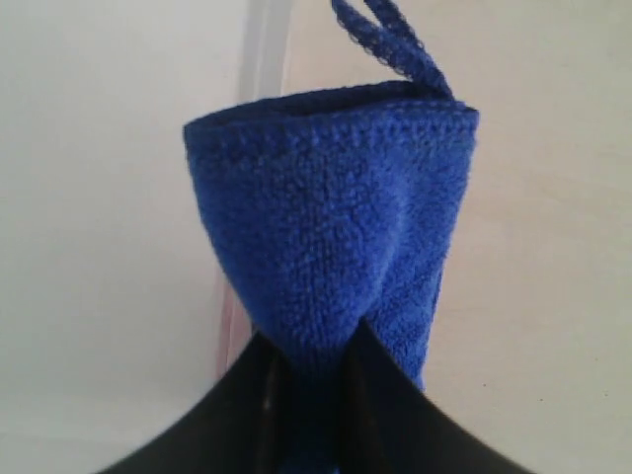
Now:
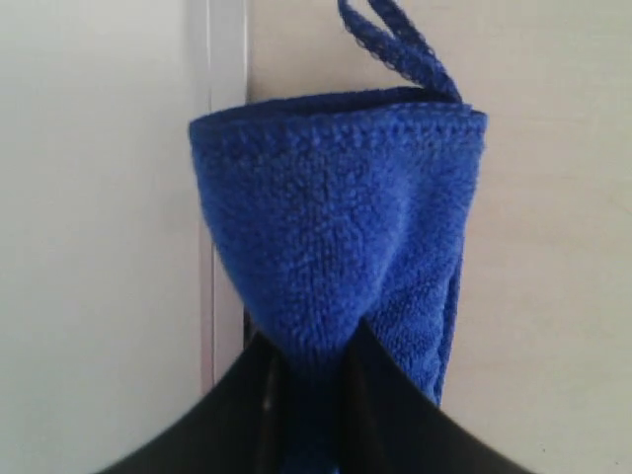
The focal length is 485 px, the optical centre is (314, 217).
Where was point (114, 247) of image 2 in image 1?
[168, 193]
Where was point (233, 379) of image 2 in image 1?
on the gripper
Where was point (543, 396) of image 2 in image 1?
[508, 328]
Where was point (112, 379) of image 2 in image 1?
[159, 303]
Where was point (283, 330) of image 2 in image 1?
moved
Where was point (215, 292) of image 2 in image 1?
hidden
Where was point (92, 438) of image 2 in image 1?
[140, 354]
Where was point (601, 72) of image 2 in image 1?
[552, 64]
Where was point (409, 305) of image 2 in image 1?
moved
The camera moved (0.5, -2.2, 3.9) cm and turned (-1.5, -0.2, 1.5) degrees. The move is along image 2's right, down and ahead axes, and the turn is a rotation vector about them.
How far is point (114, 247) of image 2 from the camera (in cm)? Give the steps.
Match in image 1: (168, 193)
Lens distortion: small
With the camera's turn undone = (168, 193) rotated by (1.5, 0.2, -1.5) degrees = (169, 184)
Shift in y = 184 - 247 = -63 px
Pixels from centre = 184 - 217 = -33 px
Depth = (focal length · move down - pixels from centre · move ahead) / shift = (485 · (-2.2) - (-33) · 3.9) / (-63) = (-1067 - (-128.7)) / (-63) = -938.3 / (-63) = 14.9 cm
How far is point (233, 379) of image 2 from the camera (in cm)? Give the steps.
Match in image 1: it moves with the camera, so can't triangulate
Depth by eye ≈ 8.4 cm
